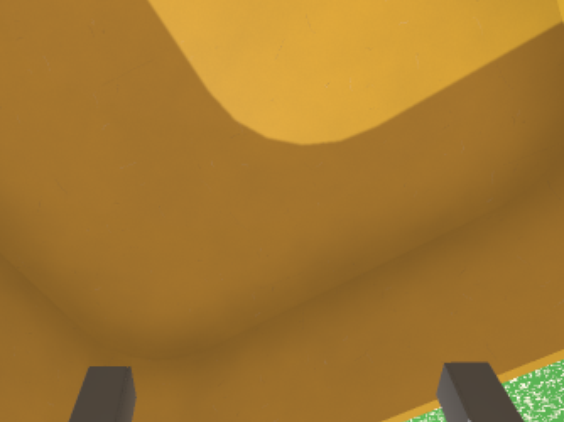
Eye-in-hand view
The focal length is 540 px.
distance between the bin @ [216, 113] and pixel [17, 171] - 0.095 metres
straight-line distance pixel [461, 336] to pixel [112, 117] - 0.174 metres
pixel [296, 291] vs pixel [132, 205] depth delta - 0.038 metres
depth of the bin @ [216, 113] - 0.235 metres
